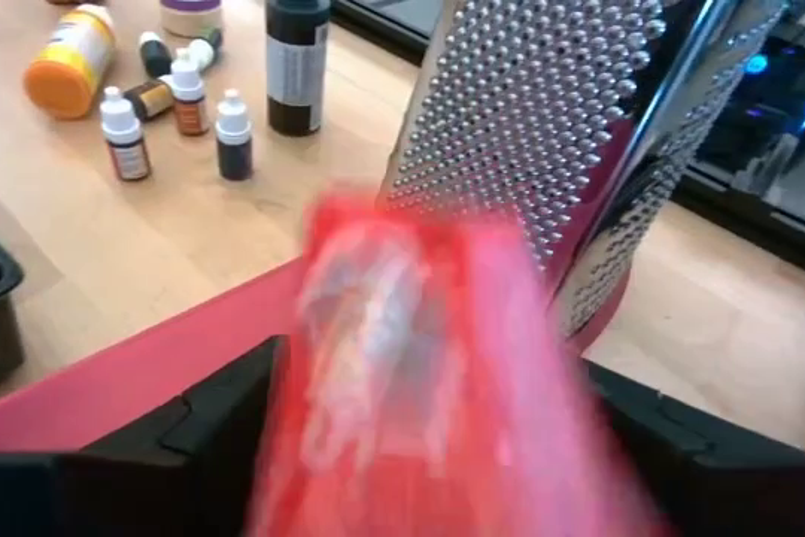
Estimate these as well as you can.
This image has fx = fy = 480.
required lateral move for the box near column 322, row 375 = left
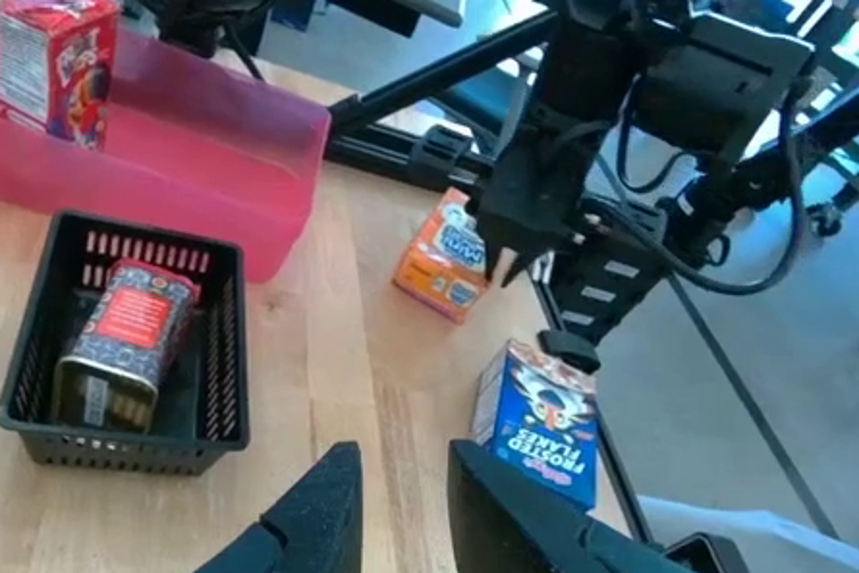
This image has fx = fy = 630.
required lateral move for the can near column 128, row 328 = left
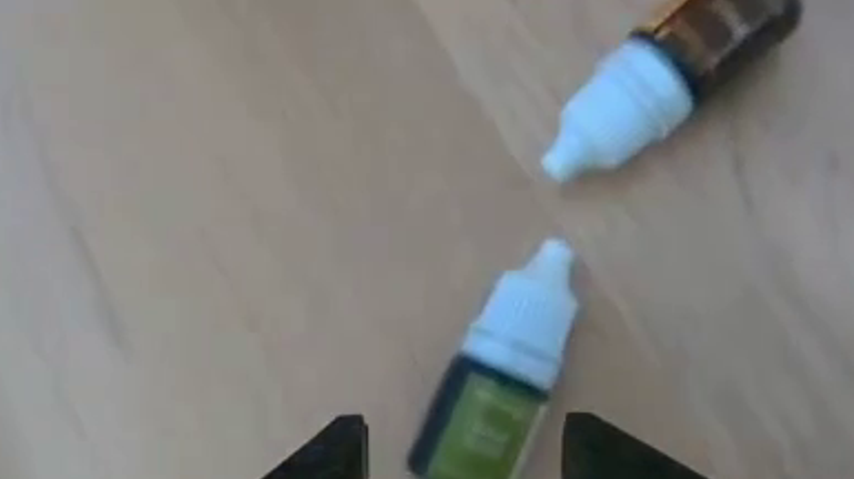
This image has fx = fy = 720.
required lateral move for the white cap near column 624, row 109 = right
